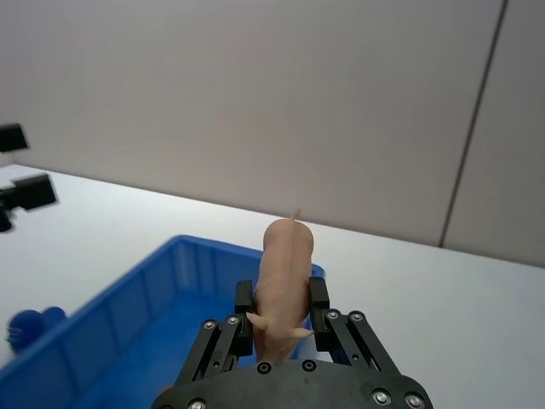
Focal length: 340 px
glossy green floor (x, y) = Not in frame.
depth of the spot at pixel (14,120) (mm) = 767
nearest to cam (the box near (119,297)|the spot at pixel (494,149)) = box near (119,297)
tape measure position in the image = Can't see any tape measure.
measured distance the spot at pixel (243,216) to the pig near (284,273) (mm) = 434
